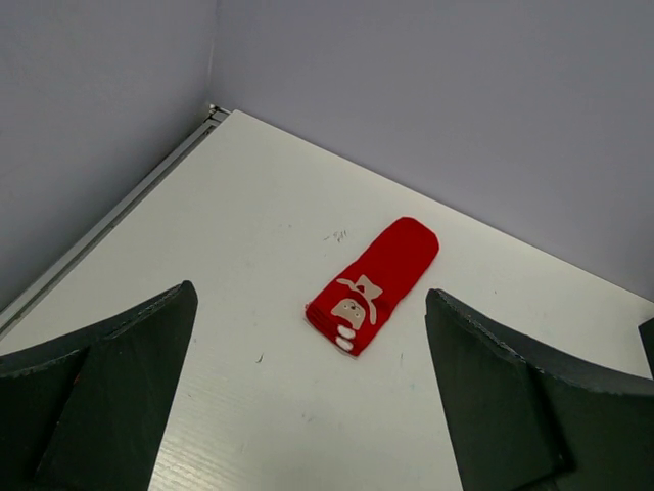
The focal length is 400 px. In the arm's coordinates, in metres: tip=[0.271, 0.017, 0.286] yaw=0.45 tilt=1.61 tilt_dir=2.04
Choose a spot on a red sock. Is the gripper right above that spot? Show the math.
Red sock: at (351, 311)
Spot straight below the gripper: (220, 469)
Offset right in the image ≈ 0.121 m
Offset up in the image ≈ 0.178 m
Image right, in the arm's axes = (cos(yaw), sin(yaw)) = (cos(0.45), sin(0.45)) = (0.900, 0.435)
Image up, in the arm's axes = (-sin(yaw), cos(yaw)) = (-0.435, 0.900)
Move = offset right × image right + offset up × image up = 0.121 × (0.900, 0.435) + 0.178 × (-0.435, 0.900) = (0.031, 0.213) m
New position = tip + move = (0.271, 0.017) + (0.031, 0.213) = (0.302, 0.230) m
Distance to move = √(0.031² + 0.213²) = 0.215 m
Lined up (within 0.02 m)? 0.215 ≥ 0.02, so no
